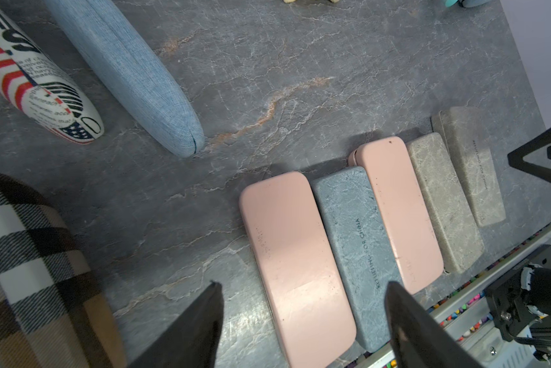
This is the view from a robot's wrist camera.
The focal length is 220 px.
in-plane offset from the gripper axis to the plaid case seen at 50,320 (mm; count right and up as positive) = [-132, -30]
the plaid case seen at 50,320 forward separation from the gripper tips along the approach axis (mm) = 7
